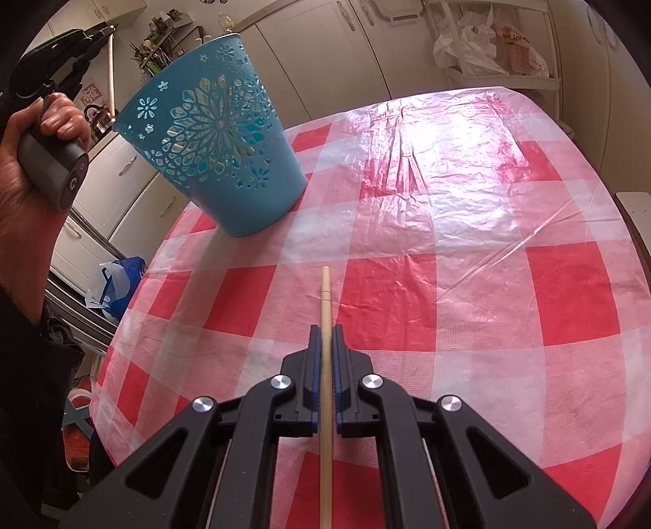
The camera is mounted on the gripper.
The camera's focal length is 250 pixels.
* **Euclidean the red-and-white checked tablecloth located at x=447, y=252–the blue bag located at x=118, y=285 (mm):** 864
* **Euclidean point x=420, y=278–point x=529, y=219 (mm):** 84
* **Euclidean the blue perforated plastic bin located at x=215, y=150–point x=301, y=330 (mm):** 135
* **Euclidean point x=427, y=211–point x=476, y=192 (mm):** 40
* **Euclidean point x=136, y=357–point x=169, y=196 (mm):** 1241
